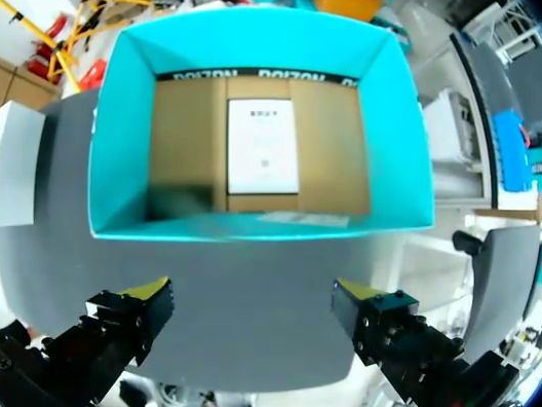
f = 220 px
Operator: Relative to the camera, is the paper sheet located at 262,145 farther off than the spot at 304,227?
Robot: yes
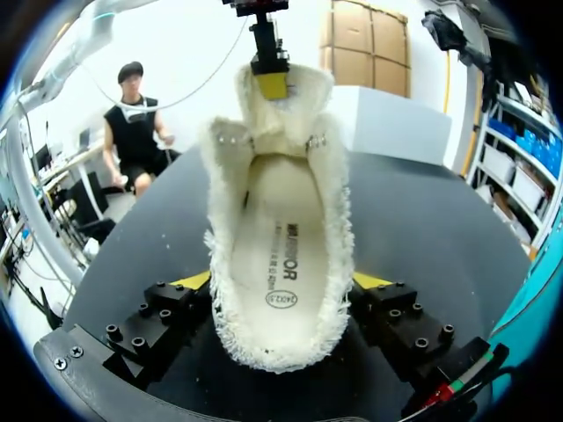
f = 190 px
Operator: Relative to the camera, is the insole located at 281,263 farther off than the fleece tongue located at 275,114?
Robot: no
